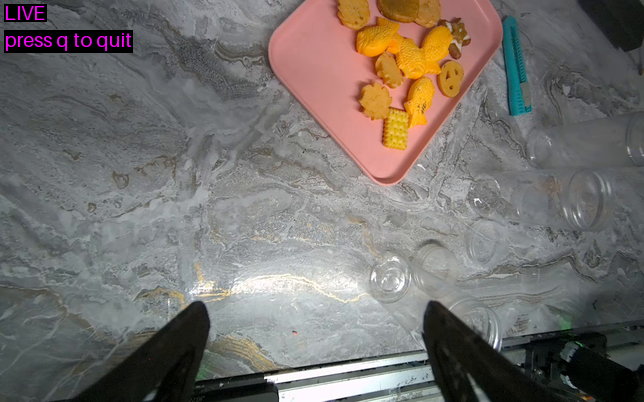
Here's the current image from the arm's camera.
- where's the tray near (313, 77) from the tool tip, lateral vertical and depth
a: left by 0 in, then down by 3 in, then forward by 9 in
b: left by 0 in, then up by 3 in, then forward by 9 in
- b
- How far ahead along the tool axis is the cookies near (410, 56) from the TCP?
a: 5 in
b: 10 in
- b
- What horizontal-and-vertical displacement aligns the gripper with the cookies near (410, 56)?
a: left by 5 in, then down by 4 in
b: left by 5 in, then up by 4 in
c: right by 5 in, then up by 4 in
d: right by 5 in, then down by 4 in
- c
